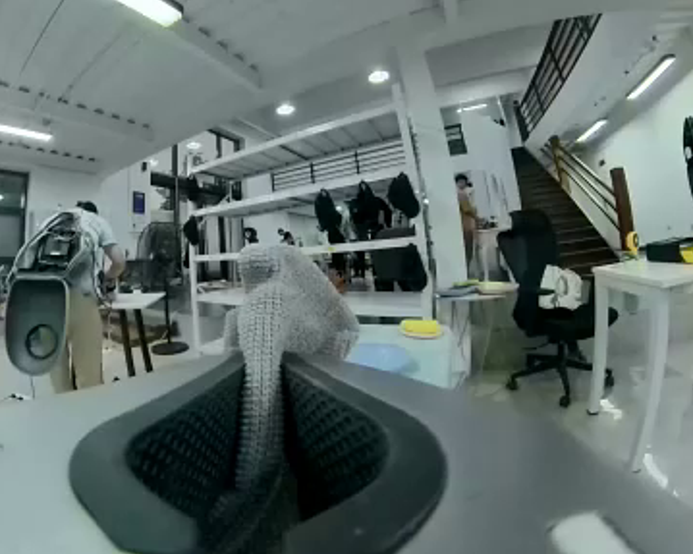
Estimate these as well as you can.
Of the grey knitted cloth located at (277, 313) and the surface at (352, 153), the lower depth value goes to the grey knitted cloth located at (277, 313).
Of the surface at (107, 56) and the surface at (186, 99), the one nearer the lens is the surface at (107, 56).
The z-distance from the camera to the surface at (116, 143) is 3.06 metres.
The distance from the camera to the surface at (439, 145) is 1.97 metres.
